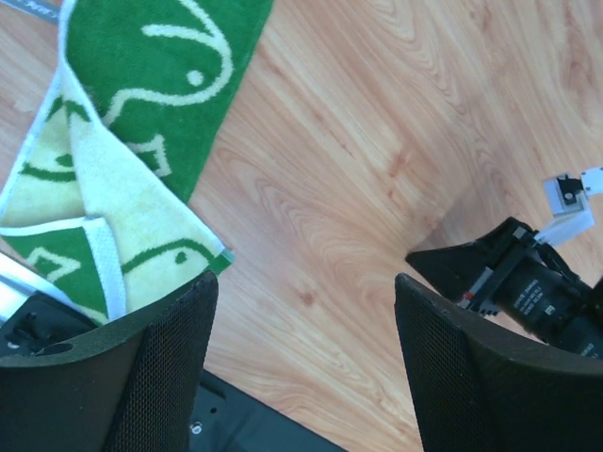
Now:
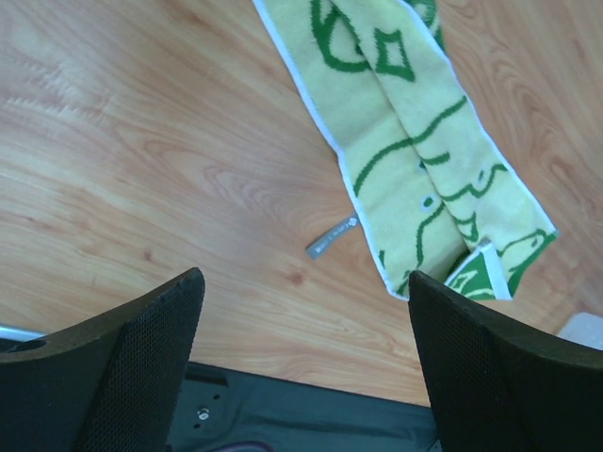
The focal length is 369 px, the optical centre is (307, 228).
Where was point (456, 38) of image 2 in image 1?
[451, 126]
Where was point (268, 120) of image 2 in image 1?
[311, 153]
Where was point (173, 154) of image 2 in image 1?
[237, 163]
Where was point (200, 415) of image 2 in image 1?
[193, 429]
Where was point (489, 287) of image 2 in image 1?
hidden
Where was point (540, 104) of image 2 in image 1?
[511, 189]
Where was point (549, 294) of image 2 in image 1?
hidden
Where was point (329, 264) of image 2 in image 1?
[337, 291]
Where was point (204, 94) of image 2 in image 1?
[271, 124]
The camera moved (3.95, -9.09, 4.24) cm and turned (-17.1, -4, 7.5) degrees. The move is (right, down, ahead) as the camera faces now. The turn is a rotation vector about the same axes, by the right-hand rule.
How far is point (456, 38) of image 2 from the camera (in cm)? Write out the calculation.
Match in image 1: (451, 126)
Lens distortion: small
With the camera's turn undone = (451, 126) rotated by (17.1, 4, -7.5) degrees = (481, -38)
Disparity in y = -38 − 38 = -76 px
Pixels from centre = -38 − 228 = -266 px
Depth = (focal length × move down − pixels from centre × move ahead) / disparity = (369 × (-9.09) − (-266) × 4.24) / (-76) = (-3354.21 − (-1127.84)) / (-76) = -2226.37 / (-76) = 29.3 cm
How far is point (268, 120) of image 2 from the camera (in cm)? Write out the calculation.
Match in image 1: (311, 153)
Lens distortion: small
With the camera's turn undone = (311, 153) rotated by (17.1, 4, -7.5) degrees = (320, 25)
Disparity in y = 25 − 120 = -95 px
Pixels from centre = 25 − 228 = -203 px
Depth = (focal length × move down − pixels from centre × move ahead) / disparity = (369 × (-9.09) − (-203) × 4.24) / (-95) = (-3354.21 − (-860.72)) / (-95) = -2493.49 / (-95) = 26.2 cm
